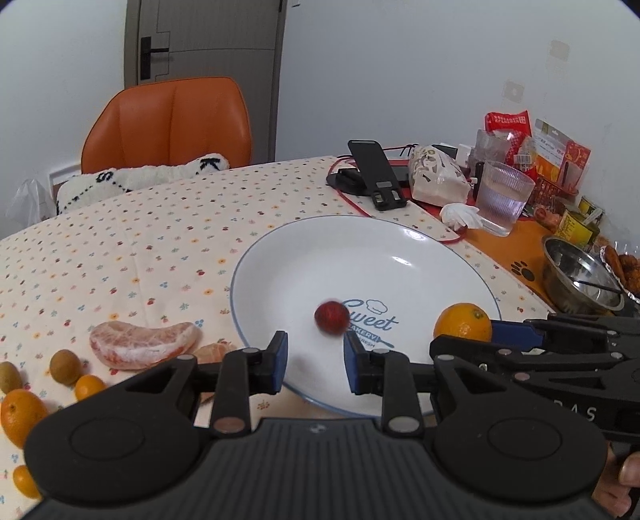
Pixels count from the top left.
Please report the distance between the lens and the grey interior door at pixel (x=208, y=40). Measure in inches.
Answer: 45.8 inches
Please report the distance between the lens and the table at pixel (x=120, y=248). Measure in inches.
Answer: 11.1 inches
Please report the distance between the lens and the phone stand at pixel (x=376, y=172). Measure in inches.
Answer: 16.5 inches
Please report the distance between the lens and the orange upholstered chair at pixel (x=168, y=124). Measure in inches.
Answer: 25.6 inches
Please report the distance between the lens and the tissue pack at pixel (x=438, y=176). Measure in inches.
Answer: 16.1 inches
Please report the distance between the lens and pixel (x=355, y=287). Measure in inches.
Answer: 10.4 inches
